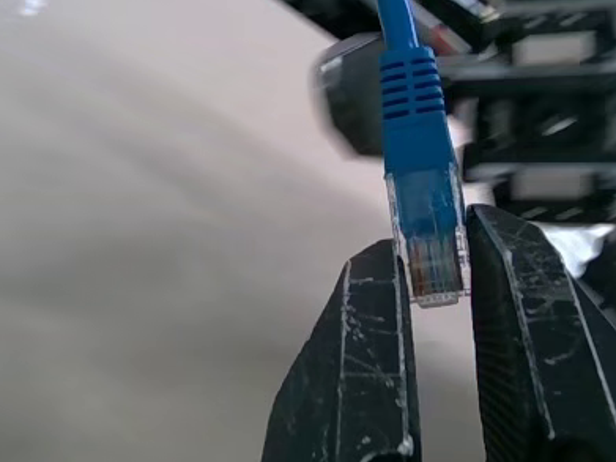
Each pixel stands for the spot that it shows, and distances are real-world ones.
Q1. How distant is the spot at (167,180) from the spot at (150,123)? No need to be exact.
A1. 2 inches.

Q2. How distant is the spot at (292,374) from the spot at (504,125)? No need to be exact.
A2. 5 inches.

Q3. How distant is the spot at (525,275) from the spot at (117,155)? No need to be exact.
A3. 10 inches.

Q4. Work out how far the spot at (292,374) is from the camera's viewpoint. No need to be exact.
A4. 3 inches.

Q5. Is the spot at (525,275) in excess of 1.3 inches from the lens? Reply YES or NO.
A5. YES.

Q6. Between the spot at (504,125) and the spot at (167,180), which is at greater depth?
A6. The spot at (167,180).

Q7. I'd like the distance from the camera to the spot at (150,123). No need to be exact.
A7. 13 inches.

